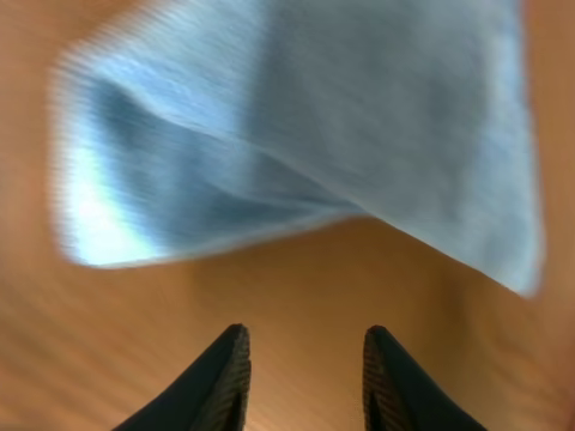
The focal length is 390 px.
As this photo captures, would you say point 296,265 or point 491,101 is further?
point 491,101

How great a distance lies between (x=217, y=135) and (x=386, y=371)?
0.097m

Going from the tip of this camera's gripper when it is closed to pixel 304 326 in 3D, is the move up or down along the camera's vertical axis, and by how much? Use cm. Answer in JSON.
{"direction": "down", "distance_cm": 2.0}

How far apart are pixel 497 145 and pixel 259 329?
0.162 m

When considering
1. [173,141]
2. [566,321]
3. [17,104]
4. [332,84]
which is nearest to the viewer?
[17,104]

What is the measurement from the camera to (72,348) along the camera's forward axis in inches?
5.61

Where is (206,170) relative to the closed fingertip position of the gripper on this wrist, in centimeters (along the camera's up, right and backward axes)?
(5.1, -3.3, -4.6)

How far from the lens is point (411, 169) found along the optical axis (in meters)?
0.185

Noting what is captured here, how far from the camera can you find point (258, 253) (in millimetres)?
165

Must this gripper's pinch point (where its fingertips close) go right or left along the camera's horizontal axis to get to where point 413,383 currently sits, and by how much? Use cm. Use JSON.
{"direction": "right", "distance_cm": 1.7}

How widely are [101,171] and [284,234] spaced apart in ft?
0.245

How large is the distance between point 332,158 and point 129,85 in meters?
0.081

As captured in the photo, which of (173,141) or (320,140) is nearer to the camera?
(173,141)

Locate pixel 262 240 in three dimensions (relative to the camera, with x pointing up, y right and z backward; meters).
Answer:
(-0.010, -0.010, -0.164)

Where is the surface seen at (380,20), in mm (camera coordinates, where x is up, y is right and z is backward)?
(78, 37, -154)

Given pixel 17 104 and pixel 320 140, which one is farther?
pixel 320 140

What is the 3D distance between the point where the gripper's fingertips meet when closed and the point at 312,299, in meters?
0.093

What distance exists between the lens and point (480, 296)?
25.9 cm

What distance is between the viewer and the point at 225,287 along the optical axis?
16.3 cm

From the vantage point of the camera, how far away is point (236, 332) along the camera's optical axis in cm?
8.8

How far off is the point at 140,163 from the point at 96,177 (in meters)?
0.014

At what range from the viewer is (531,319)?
30.7cm

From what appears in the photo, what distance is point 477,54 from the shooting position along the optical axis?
0.601 feet

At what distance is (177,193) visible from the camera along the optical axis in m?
0.139

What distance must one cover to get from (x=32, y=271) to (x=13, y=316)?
0.017 meters

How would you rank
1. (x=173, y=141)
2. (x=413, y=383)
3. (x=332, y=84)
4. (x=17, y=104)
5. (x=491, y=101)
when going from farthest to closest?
(x=491, y=101) > (x=332, y=84) > (x=173, y=141) > (x=17, y=104) > (x=413, y=383)

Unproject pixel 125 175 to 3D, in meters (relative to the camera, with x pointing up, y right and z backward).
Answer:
(0.013, -0.053, -0.129)
